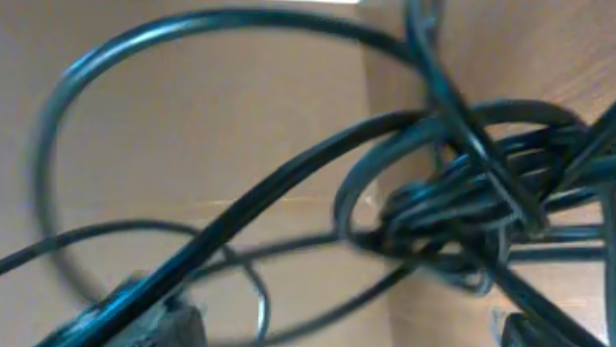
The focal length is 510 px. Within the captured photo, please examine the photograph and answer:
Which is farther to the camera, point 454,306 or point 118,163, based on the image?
point 118,163

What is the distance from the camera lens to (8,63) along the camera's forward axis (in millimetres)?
900

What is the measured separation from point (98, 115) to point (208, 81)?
0.20 m

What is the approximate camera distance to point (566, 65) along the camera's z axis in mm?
454

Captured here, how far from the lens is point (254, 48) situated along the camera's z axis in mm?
1007

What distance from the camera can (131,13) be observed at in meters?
0.97

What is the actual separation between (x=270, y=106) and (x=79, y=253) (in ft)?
1.34

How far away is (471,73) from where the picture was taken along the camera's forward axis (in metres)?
0.62

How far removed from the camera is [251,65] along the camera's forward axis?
3.272 ft

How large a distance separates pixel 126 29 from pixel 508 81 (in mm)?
709

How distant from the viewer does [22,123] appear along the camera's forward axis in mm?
885

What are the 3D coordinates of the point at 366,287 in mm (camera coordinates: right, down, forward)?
(110, 211, 952)

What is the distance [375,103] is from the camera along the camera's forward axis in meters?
0.98

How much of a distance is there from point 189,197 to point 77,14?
15.30 inches

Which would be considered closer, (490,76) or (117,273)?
(490,76)

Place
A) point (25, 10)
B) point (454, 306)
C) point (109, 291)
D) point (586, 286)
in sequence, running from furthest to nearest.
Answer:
point (25, 10) > point (109, 291) > point (454, 306) > point (586, 286)

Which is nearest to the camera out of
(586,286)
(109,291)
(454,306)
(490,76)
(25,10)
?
(586,286)

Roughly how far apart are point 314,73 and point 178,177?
330 mm

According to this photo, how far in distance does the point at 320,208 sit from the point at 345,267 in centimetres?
11.8

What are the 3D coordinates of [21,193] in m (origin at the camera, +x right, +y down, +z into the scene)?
(-0.456, 0.030, 0.862)

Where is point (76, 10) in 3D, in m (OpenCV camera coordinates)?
(-0.415, -0.295, 0.946)

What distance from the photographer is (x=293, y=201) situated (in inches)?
37.01

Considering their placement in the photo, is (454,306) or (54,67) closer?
(454,306)
